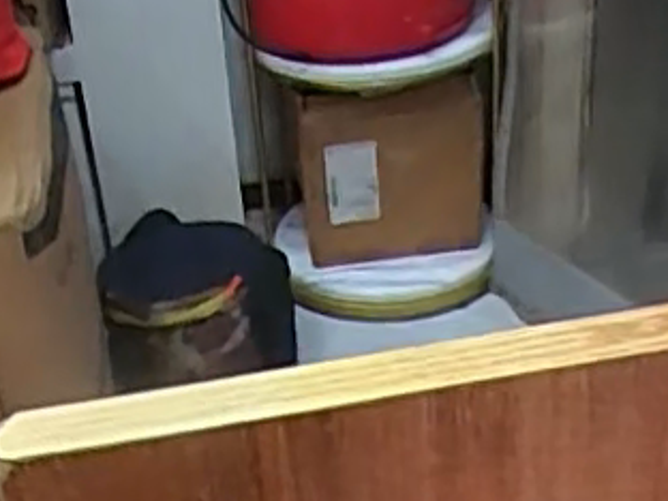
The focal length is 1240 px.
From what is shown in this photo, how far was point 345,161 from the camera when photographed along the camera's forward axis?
202.2 cm

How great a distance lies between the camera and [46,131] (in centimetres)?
152.3

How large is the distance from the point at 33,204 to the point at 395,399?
3.577 ft

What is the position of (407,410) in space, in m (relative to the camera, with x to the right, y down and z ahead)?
(0.017, 0.036, 0.285)

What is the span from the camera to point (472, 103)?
194.2 cm

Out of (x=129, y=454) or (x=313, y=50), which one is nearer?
(x=129, y=454)

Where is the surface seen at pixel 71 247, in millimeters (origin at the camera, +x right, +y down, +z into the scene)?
(-317, -4, 1488)

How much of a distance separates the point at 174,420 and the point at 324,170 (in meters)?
1.675

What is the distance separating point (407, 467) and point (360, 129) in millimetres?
1680

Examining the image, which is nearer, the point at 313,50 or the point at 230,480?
the point at 230,480

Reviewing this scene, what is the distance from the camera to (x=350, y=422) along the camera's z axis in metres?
0.282

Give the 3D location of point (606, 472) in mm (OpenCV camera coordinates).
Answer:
(66, 54, 307)

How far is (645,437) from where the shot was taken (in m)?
0.305

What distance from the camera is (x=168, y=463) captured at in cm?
27.8

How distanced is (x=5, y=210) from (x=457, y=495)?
3.468 ft

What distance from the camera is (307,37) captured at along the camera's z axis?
73.52 inches

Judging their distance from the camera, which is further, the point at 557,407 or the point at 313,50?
the point at 313,50

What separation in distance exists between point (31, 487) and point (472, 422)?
10.1 centimetres

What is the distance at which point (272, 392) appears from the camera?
281 mm

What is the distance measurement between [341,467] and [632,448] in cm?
7.2

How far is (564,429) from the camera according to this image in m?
0.298
